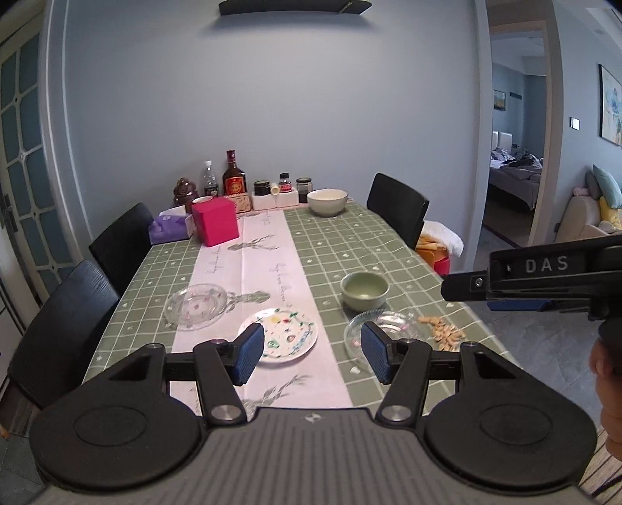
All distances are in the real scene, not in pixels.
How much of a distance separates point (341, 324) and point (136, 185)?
42.21 inches

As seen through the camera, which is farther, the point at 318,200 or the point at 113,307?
the point at 318,200

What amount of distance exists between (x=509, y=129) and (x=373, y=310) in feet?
18.966

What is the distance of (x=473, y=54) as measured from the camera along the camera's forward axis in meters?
1.051

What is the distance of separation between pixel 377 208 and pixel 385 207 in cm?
6.2

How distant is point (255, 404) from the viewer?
1.271 ft

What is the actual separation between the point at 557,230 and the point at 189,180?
9.126 feet

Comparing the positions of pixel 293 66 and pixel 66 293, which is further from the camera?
pixel 293 66

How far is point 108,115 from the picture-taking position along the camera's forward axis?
894mm

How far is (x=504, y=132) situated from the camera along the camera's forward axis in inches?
165.71

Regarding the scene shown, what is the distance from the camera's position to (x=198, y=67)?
0.907m

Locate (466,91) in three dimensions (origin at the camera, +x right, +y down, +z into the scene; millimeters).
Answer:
(793, -866, 1153)

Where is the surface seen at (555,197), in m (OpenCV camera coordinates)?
(1.974, -0.507, 1.697)

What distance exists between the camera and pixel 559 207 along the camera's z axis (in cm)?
175.6

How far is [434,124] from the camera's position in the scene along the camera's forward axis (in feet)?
3.997

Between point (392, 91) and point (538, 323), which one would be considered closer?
point (392, 91)

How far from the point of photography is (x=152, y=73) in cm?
86.9

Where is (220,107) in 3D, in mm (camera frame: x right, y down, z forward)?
(-369, -614, 1010)

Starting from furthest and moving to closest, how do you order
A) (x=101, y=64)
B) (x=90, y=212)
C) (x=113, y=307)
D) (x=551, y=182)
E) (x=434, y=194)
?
(x=551, y=182) > (x=434, y=194) > (x=90, y=212) > (x=101, y=64) > (x=113, y=307)

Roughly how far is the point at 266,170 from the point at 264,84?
0.372m

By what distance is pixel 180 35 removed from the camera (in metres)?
0.820

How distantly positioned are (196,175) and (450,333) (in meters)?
1.086

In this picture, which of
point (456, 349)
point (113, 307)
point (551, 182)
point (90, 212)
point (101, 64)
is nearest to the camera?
point (456, 349)
